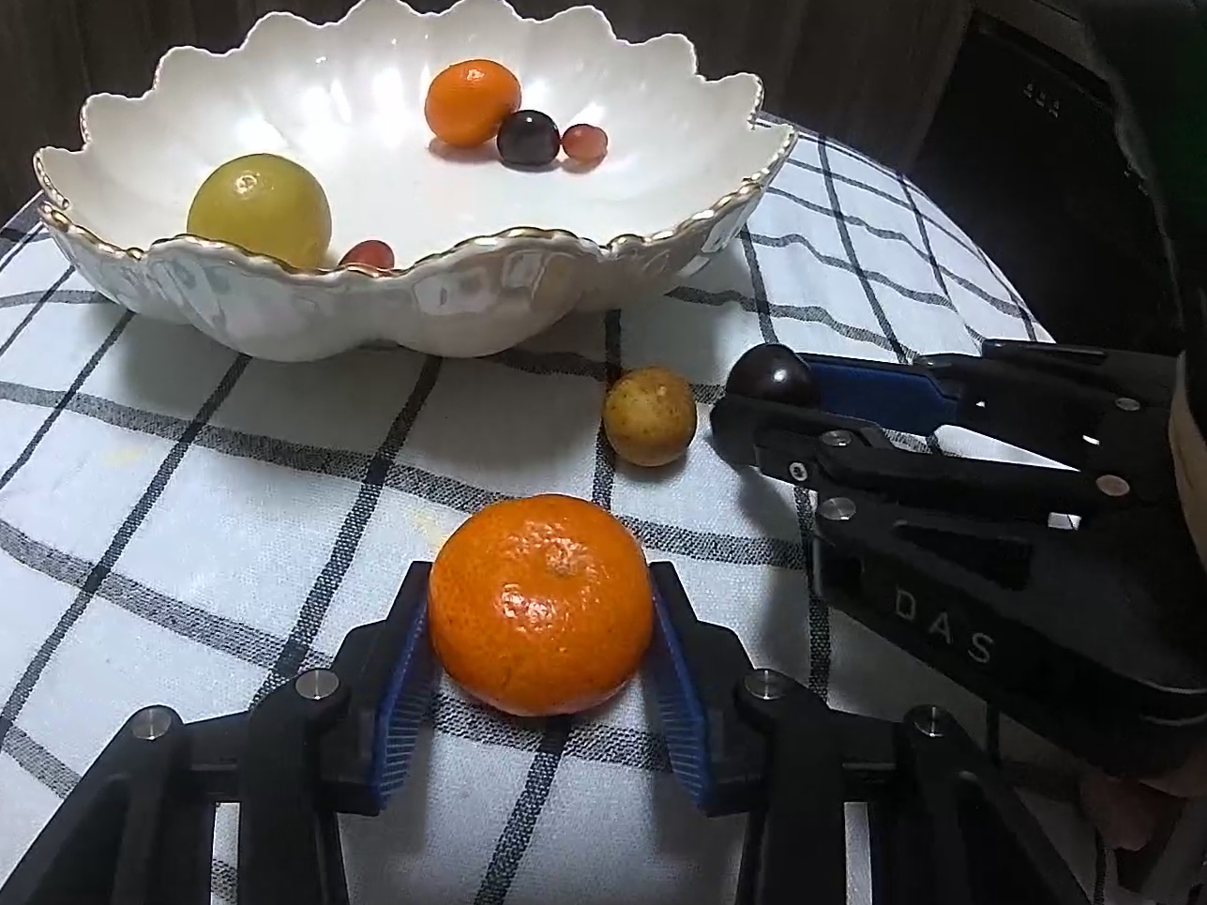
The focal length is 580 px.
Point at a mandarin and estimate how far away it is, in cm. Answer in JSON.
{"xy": [538, 589], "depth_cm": 9.4}
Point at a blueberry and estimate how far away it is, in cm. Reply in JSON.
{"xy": [528, 141], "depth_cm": 23.3}
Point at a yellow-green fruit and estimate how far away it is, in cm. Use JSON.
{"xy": [263, 204], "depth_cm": 14.6}
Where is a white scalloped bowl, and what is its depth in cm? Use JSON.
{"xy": [502, 250], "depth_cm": 9.8}
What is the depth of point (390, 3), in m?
0.257
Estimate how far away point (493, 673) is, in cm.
8.9
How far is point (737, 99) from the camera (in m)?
0.201
